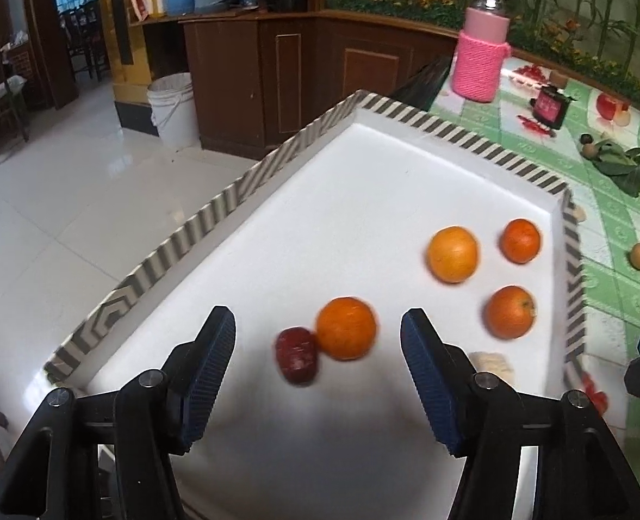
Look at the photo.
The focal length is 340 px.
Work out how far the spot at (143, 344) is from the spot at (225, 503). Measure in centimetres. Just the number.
9.0
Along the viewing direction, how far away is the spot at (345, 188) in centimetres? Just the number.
24.9
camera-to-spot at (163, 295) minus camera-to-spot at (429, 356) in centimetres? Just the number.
7.7
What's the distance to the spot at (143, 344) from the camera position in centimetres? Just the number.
15.5
